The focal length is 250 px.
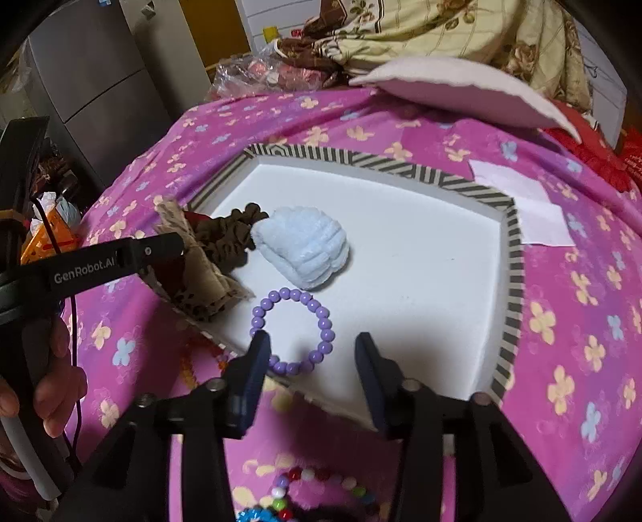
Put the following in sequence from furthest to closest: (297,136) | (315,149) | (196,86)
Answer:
(196,86) > (297,136) > (315,149)

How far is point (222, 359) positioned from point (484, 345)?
0.677ft

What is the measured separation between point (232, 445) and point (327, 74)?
2.906 feet

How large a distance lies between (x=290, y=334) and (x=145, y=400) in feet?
0.418

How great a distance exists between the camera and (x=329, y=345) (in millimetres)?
170

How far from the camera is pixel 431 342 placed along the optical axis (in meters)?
0.158

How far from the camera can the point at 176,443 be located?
0.479 ft

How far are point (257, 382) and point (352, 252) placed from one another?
0.150 m

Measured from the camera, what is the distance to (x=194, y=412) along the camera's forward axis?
0.205 feet

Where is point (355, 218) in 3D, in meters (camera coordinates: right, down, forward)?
(0.045, -0.056, 0.234)

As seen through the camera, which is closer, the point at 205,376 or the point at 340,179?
the point at 205,376

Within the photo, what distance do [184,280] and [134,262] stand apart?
2.99 inches

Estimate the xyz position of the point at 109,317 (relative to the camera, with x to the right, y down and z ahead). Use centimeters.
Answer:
(-25.6, 5.4, 23.5)

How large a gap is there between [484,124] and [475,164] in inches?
4.99

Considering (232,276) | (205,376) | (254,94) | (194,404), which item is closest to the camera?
(194,404)

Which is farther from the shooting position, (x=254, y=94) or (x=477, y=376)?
(x=254, y=94)

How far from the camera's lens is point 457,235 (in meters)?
0.201

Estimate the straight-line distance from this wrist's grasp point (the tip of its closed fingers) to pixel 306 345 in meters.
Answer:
0.050

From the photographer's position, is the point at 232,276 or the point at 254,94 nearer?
the point at 232,276

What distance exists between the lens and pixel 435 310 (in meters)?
0.170

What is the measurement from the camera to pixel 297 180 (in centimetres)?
28.6

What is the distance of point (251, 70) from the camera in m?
0.640

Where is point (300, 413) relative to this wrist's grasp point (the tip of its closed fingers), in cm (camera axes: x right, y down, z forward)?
(-0.8, 6.0, 2.3)

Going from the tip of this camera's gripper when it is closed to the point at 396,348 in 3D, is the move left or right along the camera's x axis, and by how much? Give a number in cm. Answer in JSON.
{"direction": "right", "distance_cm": 6.1}

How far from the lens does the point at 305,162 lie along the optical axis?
0.937 feet

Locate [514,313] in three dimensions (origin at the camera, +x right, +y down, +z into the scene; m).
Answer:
(0.142, 0.027, 0.126)

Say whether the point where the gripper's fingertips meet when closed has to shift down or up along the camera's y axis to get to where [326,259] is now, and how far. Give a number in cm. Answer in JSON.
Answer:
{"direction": "up", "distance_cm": 4.8}
